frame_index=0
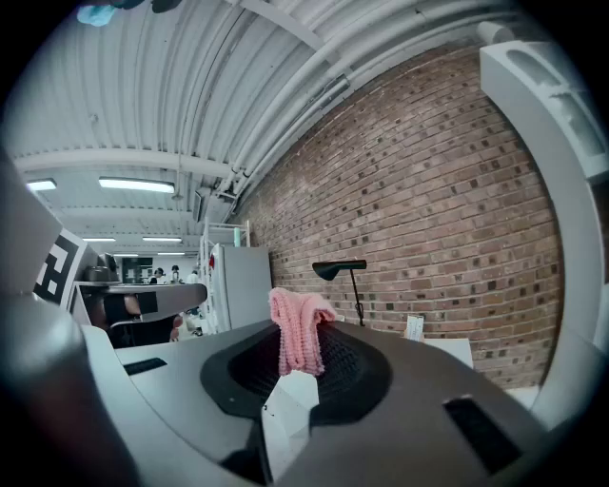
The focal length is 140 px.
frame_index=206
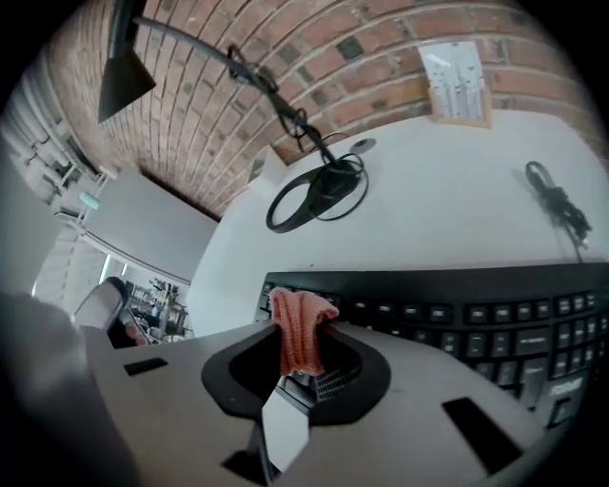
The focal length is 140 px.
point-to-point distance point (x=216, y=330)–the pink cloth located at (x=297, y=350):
29.2 cm.
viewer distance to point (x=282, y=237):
26.4 cm.
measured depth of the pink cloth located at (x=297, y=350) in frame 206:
8.8 cm.
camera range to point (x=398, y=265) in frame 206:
12.2 cm.
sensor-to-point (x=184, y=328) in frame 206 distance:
189.4 cm.
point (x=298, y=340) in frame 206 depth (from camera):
9.0 cm.
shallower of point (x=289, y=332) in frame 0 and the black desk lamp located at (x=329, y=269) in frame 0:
Point (x=289, y=332) in frame 0.
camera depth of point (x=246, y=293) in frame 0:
129.4 cm.
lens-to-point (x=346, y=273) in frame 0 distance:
92.9 cm.
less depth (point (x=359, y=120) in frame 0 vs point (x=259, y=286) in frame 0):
Point (x=359, y=120) in frame 0.
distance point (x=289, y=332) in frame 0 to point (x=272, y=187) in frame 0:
177.0 cm.
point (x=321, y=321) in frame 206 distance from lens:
9.7 cm.
